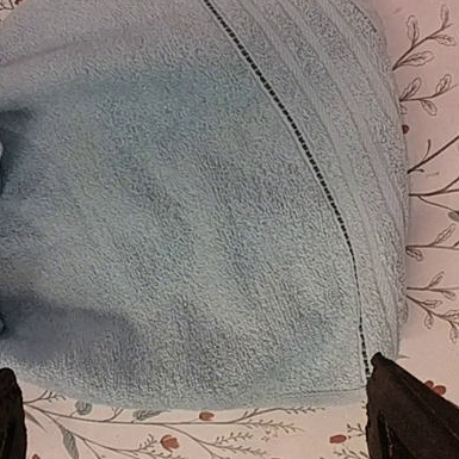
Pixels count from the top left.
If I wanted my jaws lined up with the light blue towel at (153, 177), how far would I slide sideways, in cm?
left 2.0 cm
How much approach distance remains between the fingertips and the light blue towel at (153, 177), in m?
0.125 m
